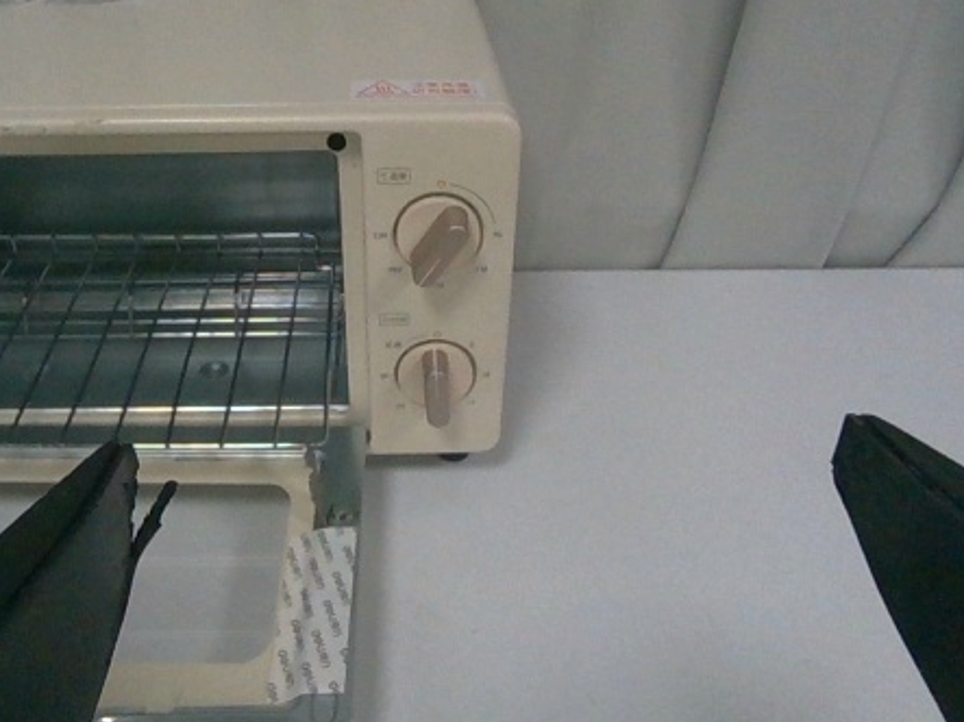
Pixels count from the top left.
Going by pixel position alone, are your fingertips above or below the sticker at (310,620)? Above.
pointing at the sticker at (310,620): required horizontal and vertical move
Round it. 4 cm to the left; 22 cm down.
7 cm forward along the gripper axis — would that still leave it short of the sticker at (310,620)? Yes.
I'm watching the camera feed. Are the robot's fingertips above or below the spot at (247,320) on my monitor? Below.
